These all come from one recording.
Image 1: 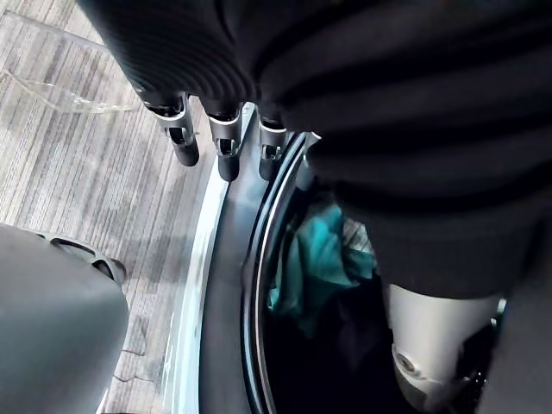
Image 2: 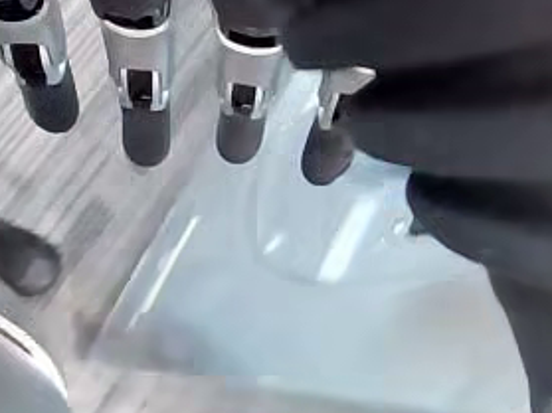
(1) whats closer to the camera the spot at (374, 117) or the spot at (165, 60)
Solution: The nearer one is the spot at (374, 117).
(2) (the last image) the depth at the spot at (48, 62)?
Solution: The camera is 6.2 inches from the spot at (48, 62).
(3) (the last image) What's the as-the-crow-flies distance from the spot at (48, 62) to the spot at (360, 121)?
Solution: Roughly 4.4 inches.
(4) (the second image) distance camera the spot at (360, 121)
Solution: It's 2.8 inches away.
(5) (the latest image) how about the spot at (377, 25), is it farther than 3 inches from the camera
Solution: no
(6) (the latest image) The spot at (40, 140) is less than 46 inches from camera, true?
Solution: yes
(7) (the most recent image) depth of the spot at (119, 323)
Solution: 23.4 inches, roughly.
